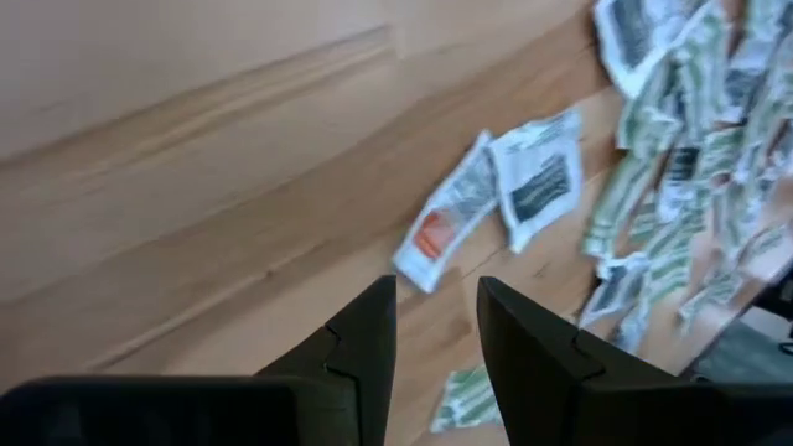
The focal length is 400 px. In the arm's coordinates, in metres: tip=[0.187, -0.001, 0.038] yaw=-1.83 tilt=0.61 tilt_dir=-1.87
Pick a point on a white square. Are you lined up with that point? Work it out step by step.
White square: at (535, 186)
Where the gripper would land, going straight down: (358, 245)
Offset right in the image ≈ 0.089 m
Offset up in the image ≈ 0.008 m
Image right, in the arm's axes = (cos(yaw), sin(yaw)) = (cos(-1.83), sin(-1.83)) = (-0.256, -0.967)
Image up, in the arm's axes = (-sin(yaw), cos(yaw)) = (0.967, -0.256)
Move = offset right × image right + offset up × image up = 0.089 × (-0.256, -0.967) + 0.008 × (0.967, -0.256) = (-0.015, -0.088) m
New position = tip + move = (0.187, -0.001) + (-0.015, -0.088) = (0.172, -0.089) m
Distance to move = √((-0.015)² + (-0.088)²) = 0.089 m
Lined up (within 0.02 m)? 0.089 ≥ 0.02, so no
